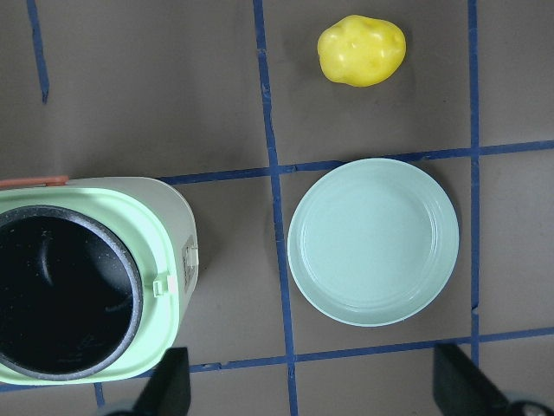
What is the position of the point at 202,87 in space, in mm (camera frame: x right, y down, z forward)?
(-90, -132, 452)

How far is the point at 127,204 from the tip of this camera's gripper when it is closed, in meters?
0.202

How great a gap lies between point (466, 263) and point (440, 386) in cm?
39.7

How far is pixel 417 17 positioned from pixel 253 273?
351 mm

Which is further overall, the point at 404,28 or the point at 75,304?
the point at 404,28

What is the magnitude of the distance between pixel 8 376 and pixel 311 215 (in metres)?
0.322

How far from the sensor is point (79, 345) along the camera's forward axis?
0.361m

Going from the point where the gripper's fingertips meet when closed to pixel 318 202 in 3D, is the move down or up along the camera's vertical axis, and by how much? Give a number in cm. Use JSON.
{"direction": "up", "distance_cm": 6.3}

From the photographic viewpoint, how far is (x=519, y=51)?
0.458 meters

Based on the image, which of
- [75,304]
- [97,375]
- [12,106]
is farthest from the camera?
[12,106]

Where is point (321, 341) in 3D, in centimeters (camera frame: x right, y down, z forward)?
(5.0, 17.2, 50.9)

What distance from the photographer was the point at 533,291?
20.03 inches

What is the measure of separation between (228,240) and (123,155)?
15.7 cm

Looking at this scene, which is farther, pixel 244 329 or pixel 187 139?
pixel 244 329

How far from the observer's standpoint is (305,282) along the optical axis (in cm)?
47.5

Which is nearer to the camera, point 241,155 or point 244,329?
point 241,155

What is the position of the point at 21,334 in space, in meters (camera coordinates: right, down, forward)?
(-0.227, 0.113, 0.346)

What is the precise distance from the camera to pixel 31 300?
1.245 feet

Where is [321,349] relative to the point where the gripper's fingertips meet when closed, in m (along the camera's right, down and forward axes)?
(0.039, 0.124, 0.351)

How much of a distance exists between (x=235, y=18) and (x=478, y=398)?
1.417 feet

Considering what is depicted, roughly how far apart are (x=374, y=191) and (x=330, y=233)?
0.072m

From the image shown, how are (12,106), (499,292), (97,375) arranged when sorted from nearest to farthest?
(97,375), (12,106), (499,292)

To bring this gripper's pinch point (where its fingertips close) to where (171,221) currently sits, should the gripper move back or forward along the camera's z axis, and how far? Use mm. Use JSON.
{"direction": "forward", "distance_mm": 189}

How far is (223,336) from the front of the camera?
0.503m

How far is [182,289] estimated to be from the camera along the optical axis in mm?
341

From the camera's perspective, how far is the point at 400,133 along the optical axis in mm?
469

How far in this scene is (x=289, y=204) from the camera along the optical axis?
0.478m
